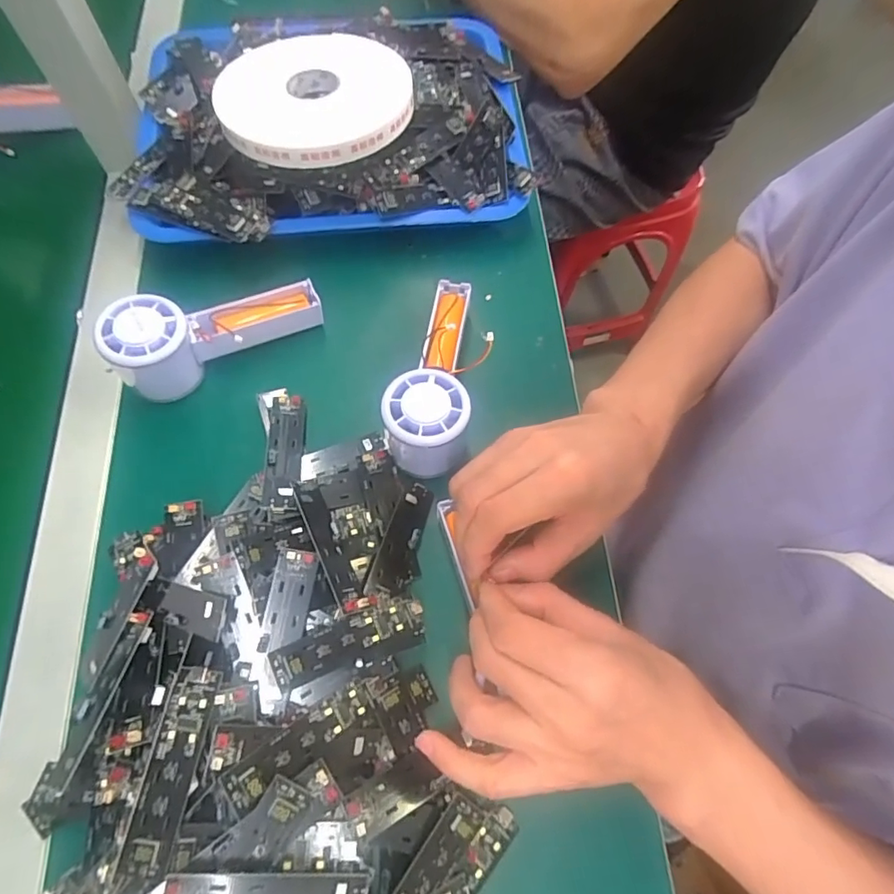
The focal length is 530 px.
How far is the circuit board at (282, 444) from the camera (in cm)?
37.3
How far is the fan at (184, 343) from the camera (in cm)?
39.4
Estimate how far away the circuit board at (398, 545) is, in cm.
36.0
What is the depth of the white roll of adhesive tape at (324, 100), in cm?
41.5
